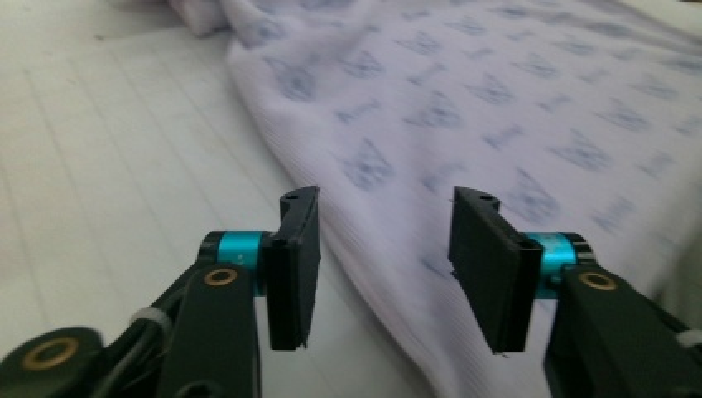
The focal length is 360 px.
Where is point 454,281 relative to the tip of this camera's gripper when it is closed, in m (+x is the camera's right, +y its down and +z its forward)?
(0.028, 0.023, 0.018)

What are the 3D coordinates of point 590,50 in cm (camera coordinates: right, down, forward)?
(18.0, -11.1, 26.8)

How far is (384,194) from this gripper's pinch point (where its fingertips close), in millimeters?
44

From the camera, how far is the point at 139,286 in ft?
0.391

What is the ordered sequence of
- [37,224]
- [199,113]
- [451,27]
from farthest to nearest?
1. [451,27]
2. [199,113]
3. [37,224]

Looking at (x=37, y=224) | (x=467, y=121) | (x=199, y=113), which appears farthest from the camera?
(x=467, y=121)

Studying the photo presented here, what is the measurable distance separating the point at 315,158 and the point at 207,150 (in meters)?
0.048

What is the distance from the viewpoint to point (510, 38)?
0.264 meters

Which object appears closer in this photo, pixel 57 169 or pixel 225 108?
pixel 57 169

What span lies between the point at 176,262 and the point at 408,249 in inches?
3.33

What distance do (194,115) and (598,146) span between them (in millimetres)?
213

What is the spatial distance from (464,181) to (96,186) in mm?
156

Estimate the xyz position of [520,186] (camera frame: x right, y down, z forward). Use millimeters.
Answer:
(80, -6, 169)

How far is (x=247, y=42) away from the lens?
7.99 inches

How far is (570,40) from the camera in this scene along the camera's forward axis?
0.902ft

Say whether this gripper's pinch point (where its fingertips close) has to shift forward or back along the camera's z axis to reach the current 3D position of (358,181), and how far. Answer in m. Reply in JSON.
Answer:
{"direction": "forward", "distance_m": 0.046}

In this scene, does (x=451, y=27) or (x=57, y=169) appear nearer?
(x=57, y=169)

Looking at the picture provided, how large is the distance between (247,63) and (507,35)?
0.195m

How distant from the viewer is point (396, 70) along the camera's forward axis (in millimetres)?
219

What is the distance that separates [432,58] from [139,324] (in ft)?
0.736

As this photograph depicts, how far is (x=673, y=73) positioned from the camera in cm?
25.9

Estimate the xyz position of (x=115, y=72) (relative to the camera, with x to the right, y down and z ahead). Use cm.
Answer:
(-12.4, -6.7, 18.8)

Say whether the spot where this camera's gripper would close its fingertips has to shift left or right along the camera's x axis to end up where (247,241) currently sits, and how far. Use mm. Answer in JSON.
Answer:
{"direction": "left", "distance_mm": 32}

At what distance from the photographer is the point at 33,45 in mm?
194

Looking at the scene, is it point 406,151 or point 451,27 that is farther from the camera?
point 451,27

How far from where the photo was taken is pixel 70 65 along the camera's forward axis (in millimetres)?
187

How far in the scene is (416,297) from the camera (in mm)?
127
